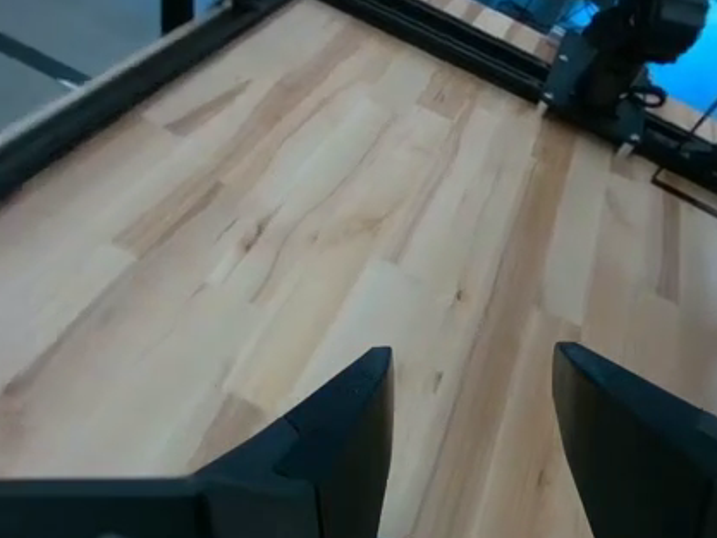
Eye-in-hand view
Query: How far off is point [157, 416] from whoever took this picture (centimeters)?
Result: Roughly 32.2 centimeters
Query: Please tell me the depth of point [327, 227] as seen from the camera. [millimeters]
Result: Roughly 440 millimeters
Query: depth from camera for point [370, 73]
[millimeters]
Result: Roughly 593 millimeters
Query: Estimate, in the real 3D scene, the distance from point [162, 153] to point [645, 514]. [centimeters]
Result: Roughly 44.1 centimeters
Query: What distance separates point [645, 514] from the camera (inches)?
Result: Roughly 2.7 inches
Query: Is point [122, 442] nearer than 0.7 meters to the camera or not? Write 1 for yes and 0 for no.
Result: 1
